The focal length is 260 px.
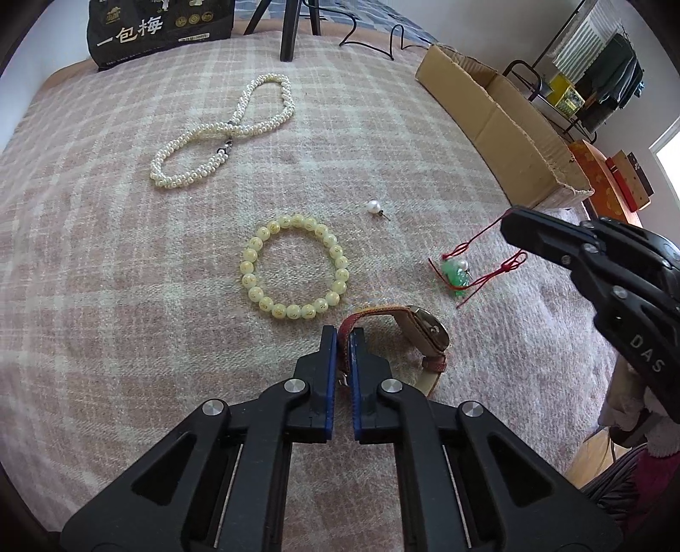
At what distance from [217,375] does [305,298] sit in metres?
0.062

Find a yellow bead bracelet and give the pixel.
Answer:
(293, 268)

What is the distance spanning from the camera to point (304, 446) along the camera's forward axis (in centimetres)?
11.0

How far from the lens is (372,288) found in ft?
0.495

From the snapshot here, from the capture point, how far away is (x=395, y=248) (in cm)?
16.6

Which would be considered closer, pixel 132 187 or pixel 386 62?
pixel 132 187

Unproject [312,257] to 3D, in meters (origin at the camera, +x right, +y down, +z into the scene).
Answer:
(-0.016, -0.006, 0.149)

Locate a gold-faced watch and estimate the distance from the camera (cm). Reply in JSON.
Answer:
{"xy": [425, 331], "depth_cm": 12.6}

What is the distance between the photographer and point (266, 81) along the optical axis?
209 mm

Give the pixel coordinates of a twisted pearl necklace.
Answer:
(225, 136)

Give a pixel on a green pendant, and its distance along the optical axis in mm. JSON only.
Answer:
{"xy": [457, 276], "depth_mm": 162}

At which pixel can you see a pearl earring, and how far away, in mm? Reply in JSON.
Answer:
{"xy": [374, 207], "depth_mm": 167}

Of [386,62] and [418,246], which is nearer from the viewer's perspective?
[418,246]

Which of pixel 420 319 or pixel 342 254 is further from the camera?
pixel 342 254

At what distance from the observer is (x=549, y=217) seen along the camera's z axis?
10.1 centimetres

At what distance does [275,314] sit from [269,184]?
8.5cm

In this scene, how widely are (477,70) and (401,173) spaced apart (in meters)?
0.313

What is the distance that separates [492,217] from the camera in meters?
0.207

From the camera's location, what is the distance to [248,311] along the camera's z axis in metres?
0.128

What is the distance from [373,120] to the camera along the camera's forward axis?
0.215 meters

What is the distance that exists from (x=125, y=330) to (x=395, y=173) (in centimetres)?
21.3

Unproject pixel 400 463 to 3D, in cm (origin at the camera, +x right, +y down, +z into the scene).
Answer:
(1.7, 5.6, 5.8)
